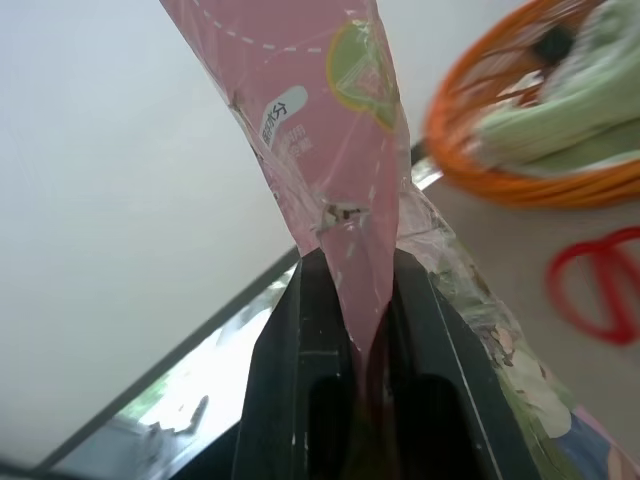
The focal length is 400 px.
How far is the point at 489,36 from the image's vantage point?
1.294 ft

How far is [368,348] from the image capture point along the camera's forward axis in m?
0.064

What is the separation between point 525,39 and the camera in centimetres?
36.2

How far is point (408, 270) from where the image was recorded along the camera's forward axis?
0.072 meters

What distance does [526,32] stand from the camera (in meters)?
0.362

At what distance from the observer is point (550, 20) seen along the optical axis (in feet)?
1.157

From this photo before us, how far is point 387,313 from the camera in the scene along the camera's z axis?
66 millimetres

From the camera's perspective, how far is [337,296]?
0.215 feet

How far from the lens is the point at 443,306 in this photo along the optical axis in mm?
67
